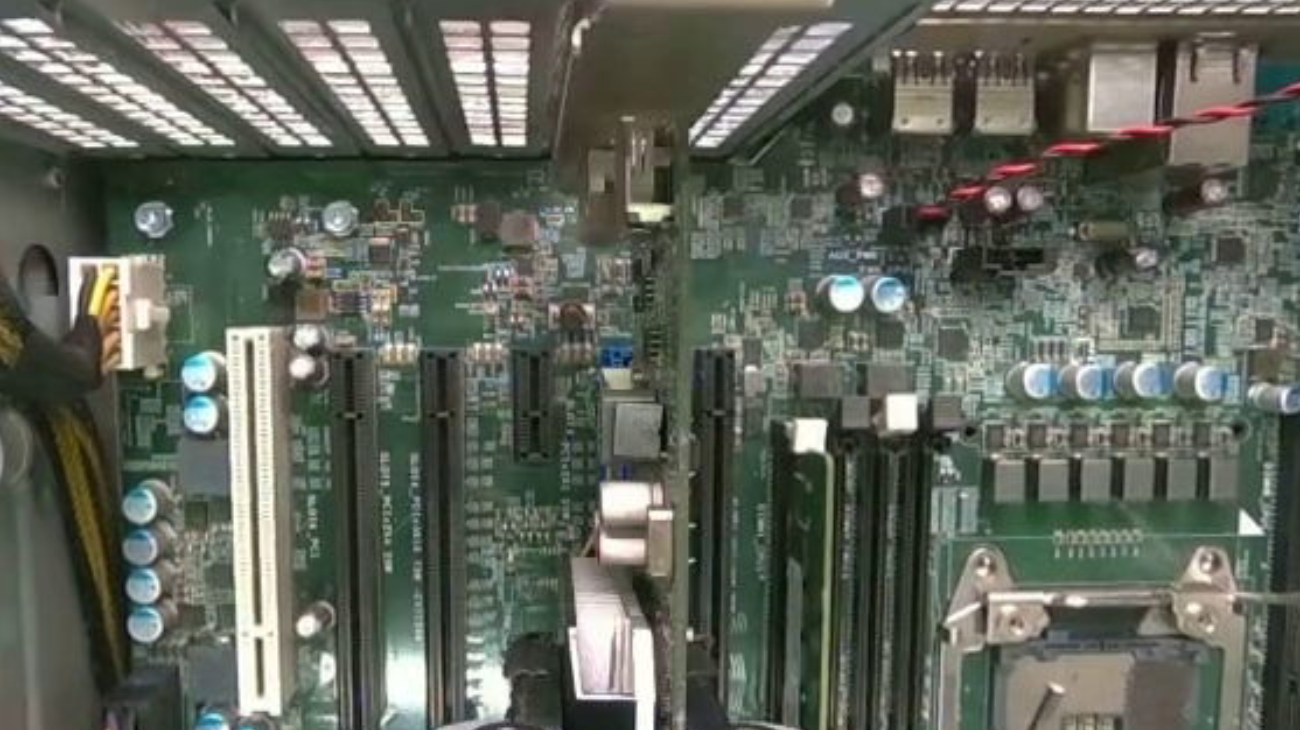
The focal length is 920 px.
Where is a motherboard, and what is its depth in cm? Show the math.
Location: (974, 430)
Opposite edges: (119, 411), (1274, 492)
Size in pixels = √((1274 − 119)² + (492 − 411)²) = 1158 px
Actual size ≈ 27.5 cm
Depth = focal length × actual size / size in pixels = 920 × 27.5 / 1158 = 21.8 cm
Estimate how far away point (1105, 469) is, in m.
0.212
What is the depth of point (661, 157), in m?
0.125
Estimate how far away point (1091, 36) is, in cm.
18.1
